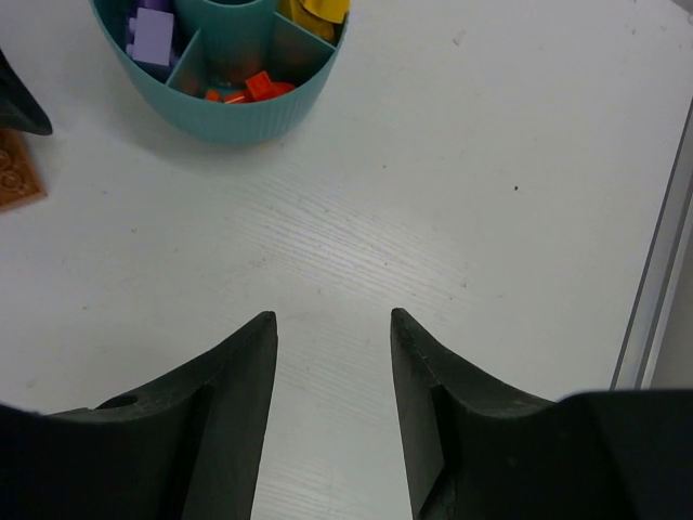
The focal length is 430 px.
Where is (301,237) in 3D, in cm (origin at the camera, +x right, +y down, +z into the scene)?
(-3.8, -2.0, 34.3)

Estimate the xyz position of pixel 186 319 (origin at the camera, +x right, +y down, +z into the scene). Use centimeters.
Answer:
(-12.0, 4.1, 31.7)

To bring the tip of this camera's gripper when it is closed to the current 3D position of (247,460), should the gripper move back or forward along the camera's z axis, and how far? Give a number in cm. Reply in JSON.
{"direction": "back", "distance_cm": 4.4}

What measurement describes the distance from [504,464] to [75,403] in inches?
13.03

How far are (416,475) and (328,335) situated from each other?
0.25 metres

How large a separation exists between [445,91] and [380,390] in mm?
269

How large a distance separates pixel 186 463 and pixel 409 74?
37.7 centimetres

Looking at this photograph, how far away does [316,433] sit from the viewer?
1.097 ft

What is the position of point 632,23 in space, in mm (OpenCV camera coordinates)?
(301, -254, 448)

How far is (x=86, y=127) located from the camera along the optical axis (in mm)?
310

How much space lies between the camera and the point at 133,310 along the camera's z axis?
0.31 m

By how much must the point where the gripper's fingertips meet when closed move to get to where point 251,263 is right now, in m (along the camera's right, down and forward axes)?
(-0.070, -0.019, 0.183)

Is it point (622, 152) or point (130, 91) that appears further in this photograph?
point (622, 152)

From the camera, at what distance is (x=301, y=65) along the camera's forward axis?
0.940 feet

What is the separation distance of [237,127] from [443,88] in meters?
0.20

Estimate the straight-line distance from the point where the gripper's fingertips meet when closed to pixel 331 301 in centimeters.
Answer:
19.7

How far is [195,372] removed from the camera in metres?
0.09

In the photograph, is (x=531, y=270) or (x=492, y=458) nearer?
(x=492, y=458)

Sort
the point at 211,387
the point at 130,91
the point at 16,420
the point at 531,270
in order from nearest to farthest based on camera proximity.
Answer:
the point at 16,420 < the point at 211,387 < the point at 130,91 < the point at 531,270

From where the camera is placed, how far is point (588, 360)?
1.318 feet

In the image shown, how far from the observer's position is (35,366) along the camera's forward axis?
0.954 feet

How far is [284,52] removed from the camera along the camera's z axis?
279mm

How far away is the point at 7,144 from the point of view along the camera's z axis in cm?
29.0

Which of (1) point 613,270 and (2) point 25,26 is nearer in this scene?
(2) point 25,26

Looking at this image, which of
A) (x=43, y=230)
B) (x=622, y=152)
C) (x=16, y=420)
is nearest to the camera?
(x=16, y=420)

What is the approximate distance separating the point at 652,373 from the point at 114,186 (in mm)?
527

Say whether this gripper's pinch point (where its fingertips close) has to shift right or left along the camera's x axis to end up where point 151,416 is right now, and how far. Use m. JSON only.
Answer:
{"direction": "left", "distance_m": 0.023}
